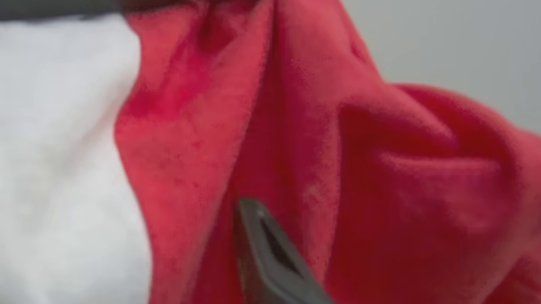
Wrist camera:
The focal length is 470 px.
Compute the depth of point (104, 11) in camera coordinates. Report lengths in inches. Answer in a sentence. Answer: In this image, the depth of point (104, 11) is roughly 4 in.
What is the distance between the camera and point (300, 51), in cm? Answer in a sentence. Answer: Looking through the camera, point (300, 51) is about 11 cm away.
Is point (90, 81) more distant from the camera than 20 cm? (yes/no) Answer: No
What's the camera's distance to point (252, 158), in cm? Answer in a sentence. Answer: The distance between the lens and point (252, 158) is 11 cm.
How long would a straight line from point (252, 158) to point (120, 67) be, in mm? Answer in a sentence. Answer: Point (252, 158) and point (120, 67) are 37 mm apart.
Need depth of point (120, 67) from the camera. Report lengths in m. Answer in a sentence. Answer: The depth of point (120, 67) is 0.09 m.
